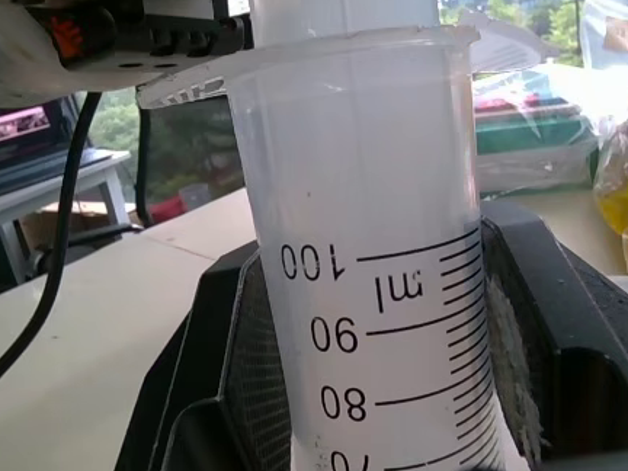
At what distance from the camera does the spot at pixel x=186, y=255 appear? No need to be exact. 0.54 m
Is the spot at pixel x=327, y=458 more distant from the camera than 0.2 m? Yes or no? no
depth of the spot at pixel x=399, y=194
No need to be exact. 0.07 m
Camera distance of the spot at pixel x=426, y=208? No need to be exact. 0.07 m
How far away from the viewer does the spot at pixel x=291, y=191 sit? No need to be exact. 0.08 m
Give me the range from the camera to the spot at pixel x=342, y=172. No need to be exact. 0.07 m
